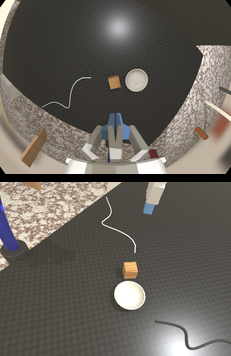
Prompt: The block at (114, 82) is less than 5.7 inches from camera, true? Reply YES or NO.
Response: NO

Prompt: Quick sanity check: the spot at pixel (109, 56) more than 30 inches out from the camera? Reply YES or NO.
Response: NO

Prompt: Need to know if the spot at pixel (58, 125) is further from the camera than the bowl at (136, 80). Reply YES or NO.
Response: YES

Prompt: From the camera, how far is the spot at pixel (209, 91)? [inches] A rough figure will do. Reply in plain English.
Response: Looks like 52 inches.

